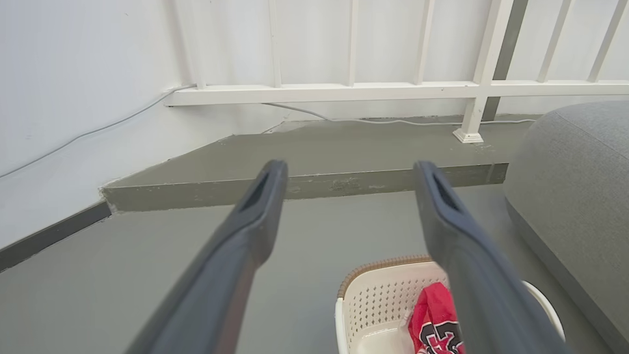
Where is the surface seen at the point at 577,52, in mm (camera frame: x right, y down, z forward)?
(867, -408, 927)

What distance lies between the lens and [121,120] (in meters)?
0.74

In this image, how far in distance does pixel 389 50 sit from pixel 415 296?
2.641ft

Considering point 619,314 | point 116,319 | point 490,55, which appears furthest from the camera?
point 490,55

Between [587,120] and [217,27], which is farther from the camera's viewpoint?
[217,27]

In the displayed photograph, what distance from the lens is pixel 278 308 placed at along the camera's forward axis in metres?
0.61

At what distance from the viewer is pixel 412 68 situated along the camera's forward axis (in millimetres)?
1062

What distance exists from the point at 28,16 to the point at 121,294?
20.86 inches

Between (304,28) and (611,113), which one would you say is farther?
(304,28)

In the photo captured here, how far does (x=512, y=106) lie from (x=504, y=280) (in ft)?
4.24

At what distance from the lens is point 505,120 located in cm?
108.2

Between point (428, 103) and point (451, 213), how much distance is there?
3.704ft

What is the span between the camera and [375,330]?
545mm

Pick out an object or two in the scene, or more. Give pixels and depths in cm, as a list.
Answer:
- basket (378,306): 53.5 cm

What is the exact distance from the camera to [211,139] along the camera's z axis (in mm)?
958

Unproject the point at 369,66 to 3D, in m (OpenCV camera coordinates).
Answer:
(0.187, -0.383, 1.052)

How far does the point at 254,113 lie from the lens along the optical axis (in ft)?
3.40

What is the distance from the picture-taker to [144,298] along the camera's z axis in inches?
24.71
